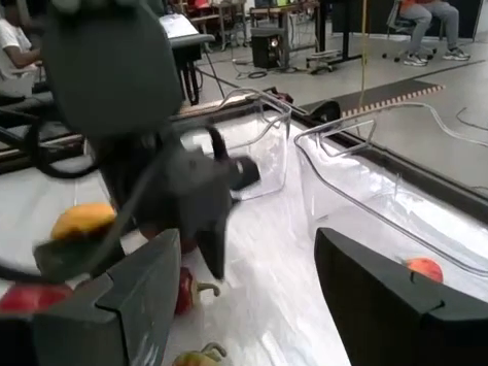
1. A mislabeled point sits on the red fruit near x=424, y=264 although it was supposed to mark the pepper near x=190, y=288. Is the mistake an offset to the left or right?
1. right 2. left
1
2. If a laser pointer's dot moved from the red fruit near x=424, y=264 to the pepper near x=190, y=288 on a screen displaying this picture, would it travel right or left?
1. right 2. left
2
